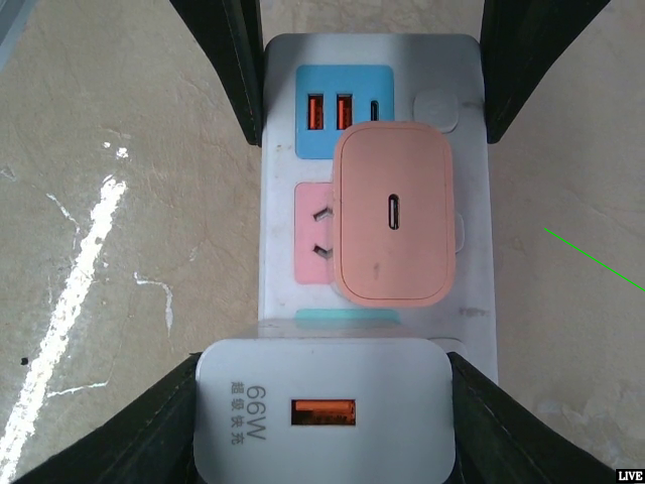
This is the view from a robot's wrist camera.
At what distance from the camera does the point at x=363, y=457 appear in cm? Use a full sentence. Relative to the camera, the point at x=363, y=457 sits at a depth of 7.9 cm.
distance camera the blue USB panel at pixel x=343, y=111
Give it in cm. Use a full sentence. From where the picture was taken, the blue USB panel at pixel x=343, y=111 is about 13.6 cm away.
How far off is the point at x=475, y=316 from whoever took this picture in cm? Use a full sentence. The point at x=475, y=316 appears at a camera distance of 13.2 cm.
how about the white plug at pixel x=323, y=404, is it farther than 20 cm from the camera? Nope
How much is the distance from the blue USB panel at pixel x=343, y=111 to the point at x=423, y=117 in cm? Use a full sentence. The distance separating the blue USB panel at pixel x=343, y=111 and the point at x=423, y=117 is roughly 2.8 cm.
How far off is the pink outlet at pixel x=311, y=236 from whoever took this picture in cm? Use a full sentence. Seen from the camera, the pink outlet at pixel x=311, y=236 lies at a depth of 13.0 cm.
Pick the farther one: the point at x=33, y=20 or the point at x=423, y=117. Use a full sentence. Of the point at x=33, y=20 and the point at x=423, y=117, the more distant from the viewpoint is the point at x=33, y=20.
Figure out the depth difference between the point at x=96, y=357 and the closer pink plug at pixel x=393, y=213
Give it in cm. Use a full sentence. The front-to-back separation from the pink plug at pixel x=393, y=213 back to the point at x=96, y=357 is 7.6 cm.
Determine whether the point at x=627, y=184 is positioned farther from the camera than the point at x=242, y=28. Yep
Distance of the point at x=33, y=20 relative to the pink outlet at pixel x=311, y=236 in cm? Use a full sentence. distance from the pink outlet at pixel x=311, y=236 to the point at x=33, y=20 is roughly 19.4 cm
